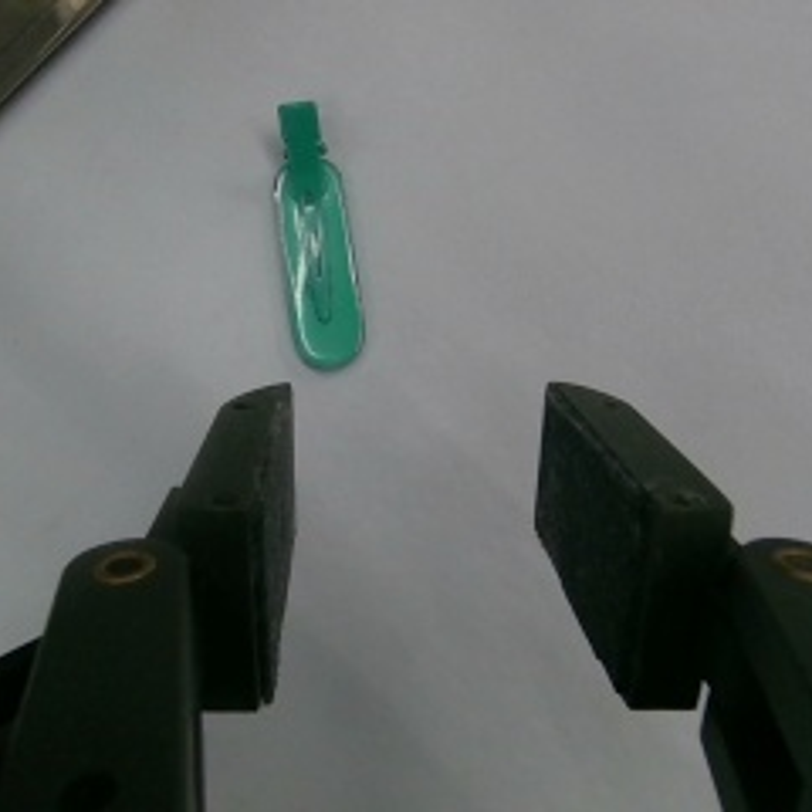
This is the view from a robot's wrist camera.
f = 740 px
Q: For a two-finger grasp, how wide is the small green translucent clip at (323, 299)? I need it in inches. Tell me briefly.
A: The small green translucent clip at (323, 299): about 0.6in.
Q: Length of the small green translucent clip at (323, 299) (longest side)? I need it in inches. Answer in a sentence.
A: I'd say 2.1in.
Q: What's the distance from my viewpoint to the small green translucent clip at (323, 299)? I need it in inches. Tell me briefly.
A: 6.0in or so.
